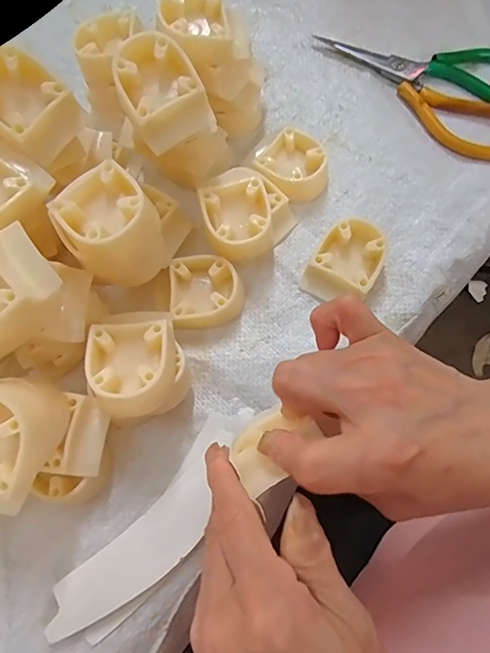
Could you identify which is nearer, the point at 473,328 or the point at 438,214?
the point at 438,214

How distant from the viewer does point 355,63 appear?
379 mm

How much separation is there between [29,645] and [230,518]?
17.2cm

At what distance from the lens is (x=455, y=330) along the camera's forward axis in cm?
106.1

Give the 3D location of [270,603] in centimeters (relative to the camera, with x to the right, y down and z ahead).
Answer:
(0.9, 9.8, 15.9)

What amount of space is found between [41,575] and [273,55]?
430 mm

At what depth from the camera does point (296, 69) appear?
0.38 metres

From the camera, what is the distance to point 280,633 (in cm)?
15.5

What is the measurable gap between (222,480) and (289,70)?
344 mm

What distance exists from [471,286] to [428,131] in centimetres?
80.2

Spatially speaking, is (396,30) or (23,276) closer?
(23,276)

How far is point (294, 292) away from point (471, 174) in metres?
0.17

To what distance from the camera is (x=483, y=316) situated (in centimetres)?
105.5

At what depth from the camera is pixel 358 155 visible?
0.36 m

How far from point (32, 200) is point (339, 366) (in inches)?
7.69

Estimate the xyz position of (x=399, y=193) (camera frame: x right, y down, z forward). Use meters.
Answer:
(0.118, -0.102, 0.342)

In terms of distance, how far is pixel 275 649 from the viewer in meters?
0.15

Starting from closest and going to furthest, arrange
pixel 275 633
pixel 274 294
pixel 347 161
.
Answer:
pixel 275 633 → pixel 274 294 → pixel 347 161

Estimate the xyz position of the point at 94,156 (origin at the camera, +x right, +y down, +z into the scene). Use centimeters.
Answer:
(-10.9, -12.3, 32.4)

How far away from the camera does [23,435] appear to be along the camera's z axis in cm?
21.6

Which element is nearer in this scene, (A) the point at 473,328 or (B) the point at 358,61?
(B) the point at 358,61

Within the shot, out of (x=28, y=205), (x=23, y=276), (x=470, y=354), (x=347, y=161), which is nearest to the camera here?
(x=23, y=276)

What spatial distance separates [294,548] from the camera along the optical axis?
175mm
